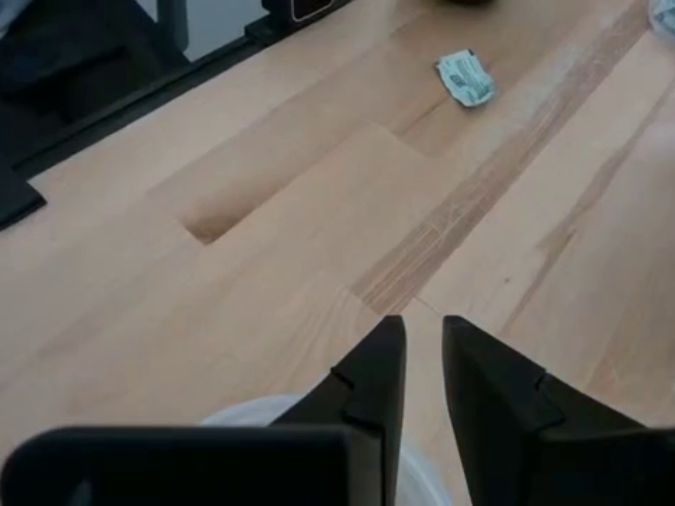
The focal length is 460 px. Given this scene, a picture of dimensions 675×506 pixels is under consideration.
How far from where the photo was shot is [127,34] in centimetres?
56.5

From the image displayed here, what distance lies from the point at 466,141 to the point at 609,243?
107 mm

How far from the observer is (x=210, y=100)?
0.913 feet

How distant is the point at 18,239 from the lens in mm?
225

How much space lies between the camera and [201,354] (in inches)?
8.09

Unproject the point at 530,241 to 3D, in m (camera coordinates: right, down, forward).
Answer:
(0.110, -0.007, 0.251)

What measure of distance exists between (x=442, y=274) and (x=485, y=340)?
0.15 meters

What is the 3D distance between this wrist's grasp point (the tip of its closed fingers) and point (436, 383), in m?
0.11

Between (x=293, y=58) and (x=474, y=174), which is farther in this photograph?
(x=293, y=58)

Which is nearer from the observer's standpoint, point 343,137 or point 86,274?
point 86,274

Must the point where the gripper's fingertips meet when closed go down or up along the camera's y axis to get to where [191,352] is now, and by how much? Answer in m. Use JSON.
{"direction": "down", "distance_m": 0.024}

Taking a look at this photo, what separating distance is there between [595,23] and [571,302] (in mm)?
274

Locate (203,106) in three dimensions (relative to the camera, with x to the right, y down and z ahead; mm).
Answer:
(-79, -86, 275)

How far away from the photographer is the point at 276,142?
268 millimetres

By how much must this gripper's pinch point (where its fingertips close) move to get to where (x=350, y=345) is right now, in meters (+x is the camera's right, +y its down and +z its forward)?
(-0.013, 0.024, 0.105)

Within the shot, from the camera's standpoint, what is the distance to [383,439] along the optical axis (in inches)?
2.28

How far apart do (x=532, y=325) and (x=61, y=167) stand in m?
0.26

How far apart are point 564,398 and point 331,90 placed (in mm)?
264

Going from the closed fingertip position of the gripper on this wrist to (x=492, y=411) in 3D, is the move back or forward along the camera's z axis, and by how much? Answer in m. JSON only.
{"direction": "back", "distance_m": 0.038}

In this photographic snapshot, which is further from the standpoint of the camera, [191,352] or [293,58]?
[293,58]

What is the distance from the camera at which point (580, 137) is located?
297 mm

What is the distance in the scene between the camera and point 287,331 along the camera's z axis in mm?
214

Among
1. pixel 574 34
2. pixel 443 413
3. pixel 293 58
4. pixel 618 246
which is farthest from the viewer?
pixel 574 34

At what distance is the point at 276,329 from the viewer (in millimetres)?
214

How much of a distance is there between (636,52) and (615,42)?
19mm

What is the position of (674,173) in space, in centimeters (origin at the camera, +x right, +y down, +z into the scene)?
(23.0, -5.4, 29.0)

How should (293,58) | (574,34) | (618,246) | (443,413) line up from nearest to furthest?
1. (443,413)
2. (618,246)
3. (293,58)
4. (574,34)
